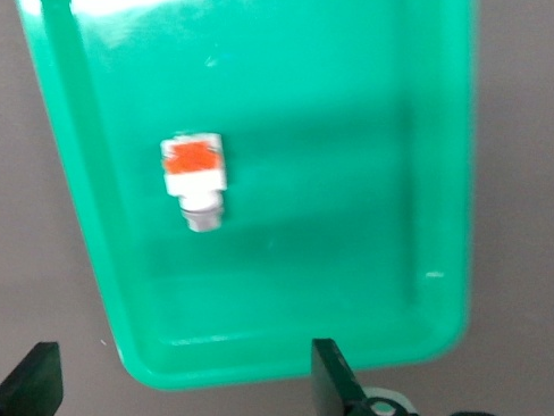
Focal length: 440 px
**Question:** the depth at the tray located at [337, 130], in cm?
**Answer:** Approx. 30.4 cm

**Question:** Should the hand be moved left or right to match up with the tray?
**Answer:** Right

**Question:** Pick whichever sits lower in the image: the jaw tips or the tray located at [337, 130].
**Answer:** The jaw tips

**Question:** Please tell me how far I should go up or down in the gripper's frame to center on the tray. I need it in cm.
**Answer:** 10.0 cm up

